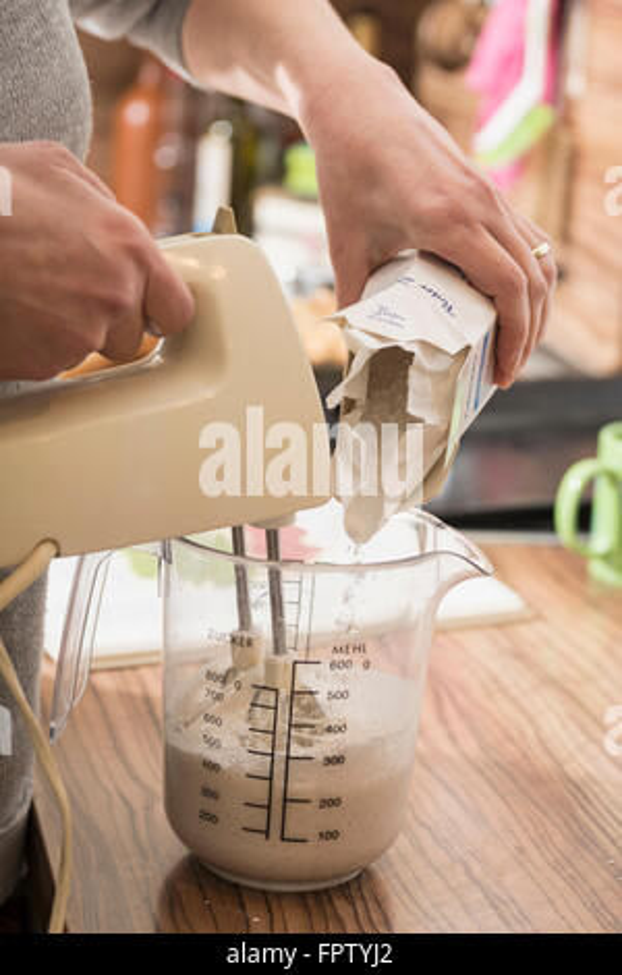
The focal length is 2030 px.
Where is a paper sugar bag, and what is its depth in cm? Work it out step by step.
Position in the image: (407, 386)
Endpoints: (368, 538), (440, 262)
Size in the image = sqrt((440 - 368)**2 + (538 - 262)**2) = 285 px
Real size ~ 12.1 cm
Distance = focal length * real size / size in the image = 2030 * 12.1 / 285 = 86.2 cm
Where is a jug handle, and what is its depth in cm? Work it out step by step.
Position in the image: (81, 633)
Endpoints: (50, 739), (104, 552)
Size in the image = sqrt((104 - 50)**2 + (739 - 552)**2) = 195 px
Real size ~ 8.7 cm
Distance = focal length * real size / size in the image = 2030 * 8.7 / 195 = 90.6 cm
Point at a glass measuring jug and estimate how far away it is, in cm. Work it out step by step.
Position in the image: (305, 700)
Endpoints: (243, 882), (338, 509)
Size in the image = sqrt((338 - 243)**2 + (882 - 509)**2) = 385 px
Real size ~ 16.9 cm
Distance = focal length * real size / size in the image = 2030 * 16.9 / 385 = 89.1 cm
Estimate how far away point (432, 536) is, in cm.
93.9
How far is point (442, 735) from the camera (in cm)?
106.9
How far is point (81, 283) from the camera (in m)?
0.77
